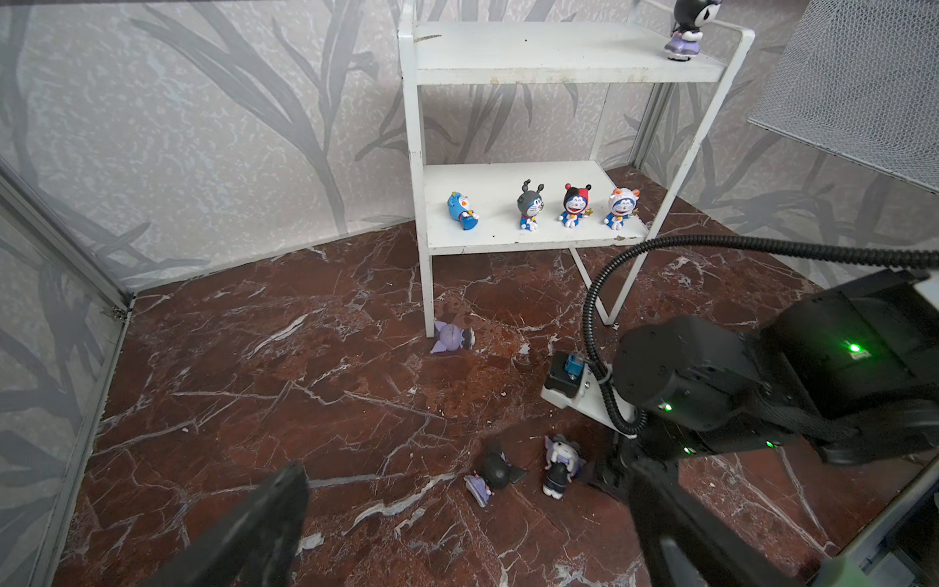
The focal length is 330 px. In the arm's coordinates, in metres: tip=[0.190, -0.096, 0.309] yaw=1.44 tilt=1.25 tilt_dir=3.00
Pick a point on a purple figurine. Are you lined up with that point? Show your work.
Purple figurine: at (455, 339)
Spot straight below the gripper: below the picture
Offset right in the picture ≈ -0.006 m
Offset up in the picture ≈ 0.260 m
Picture right, in the arm's axes = (cos(yaw), sin(yaw)) = (cos(1.44), sin(1.44)) = (0.130, 0.991)
Picture up, in the arm's axes = (-sin(yaw), cos(yaw)) = (-0.991, 0.130)
Move = offset right · picture right + offset up · picture up = -0.006 · (0.130, 0.991) + 0.260 · (-0.991, 0.130) = (-0.258, 0.028) m
Target = tip + move = (0.190, -0.096) + (-0.258, 0.028) = (-0.068, -0.068) m
Distance to move = √((-0.258)² + 0.028²) = 0.260 m
Lined up (within 0.02 m)? 0.260 ≥ 0.02, so no
